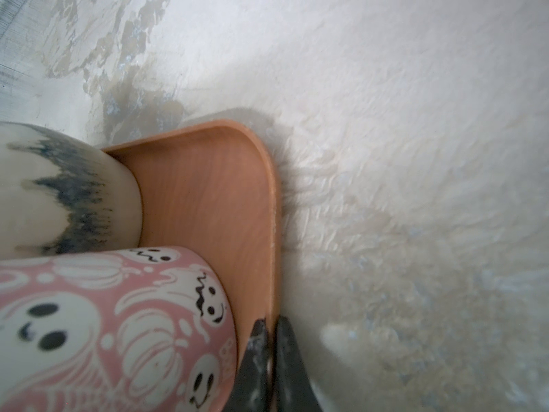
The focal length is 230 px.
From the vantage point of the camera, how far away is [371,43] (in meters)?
0.09

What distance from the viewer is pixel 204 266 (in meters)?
0.11

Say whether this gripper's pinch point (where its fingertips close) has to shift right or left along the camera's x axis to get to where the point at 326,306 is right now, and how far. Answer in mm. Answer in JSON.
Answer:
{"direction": "right", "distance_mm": 23}

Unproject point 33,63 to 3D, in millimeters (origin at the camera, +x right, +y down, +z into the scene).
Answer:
(-321, -178, 301)

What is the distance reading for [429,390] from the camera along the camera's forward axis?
7.4 centimetres

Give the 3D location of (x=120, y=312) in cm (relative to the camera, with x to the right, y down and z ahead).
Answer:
(-4.8, 3.1, 7.2)

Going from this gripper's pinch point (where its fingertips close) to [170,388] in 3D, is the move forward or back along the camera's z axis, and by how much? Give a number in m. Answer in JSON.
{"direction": "back", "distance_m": 0.021}

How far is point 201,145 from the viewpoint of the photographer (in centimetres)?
12.2

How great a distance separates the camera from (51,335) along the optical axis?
6.1 centimetres

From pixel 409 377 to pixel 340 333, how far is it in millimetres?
23

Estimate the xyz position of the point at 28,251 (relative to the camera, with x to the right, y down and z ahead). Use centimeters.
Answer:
(-10.0, 1.7, 9.2)

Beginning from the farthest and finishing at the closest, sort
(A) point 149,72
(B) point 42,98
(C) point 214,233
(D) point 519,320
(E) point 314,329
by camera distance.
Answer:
1. (B) point 42,98
2. (A) point 149,72
3. (C) point 214,233
4. (E) point 314,329
5. (D) point 519,320

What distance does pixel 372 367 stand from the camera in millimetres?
82

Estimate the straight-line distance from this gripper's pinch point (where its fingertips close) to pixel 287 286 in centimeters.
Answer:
2.0

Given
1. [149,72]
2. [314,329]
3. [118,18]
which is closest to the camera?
[314,329]

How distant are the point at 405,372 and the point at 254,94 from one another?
122mm

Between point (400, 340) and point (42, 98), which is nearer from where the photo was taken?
point (400, 340)

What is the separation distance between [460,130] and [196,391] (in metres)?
0.12

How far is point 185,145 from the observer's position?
0.419 ft

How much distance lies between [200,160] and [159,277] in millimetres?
59

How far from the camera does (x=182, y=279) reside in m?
0.09

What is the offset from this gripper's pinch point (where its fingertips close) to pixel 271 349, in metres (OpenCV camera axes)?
(0.002, 0.001, -0.008)

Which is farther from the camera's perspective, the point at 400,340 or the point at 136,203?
the point at 136,203

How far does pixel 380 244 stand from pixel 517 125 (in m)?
0.05

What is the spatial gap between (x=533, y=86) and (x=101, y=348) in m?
0.14

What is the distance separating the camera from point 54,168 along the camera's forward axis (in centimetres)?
10.0

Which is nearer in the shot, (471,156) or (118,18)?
(471,156)
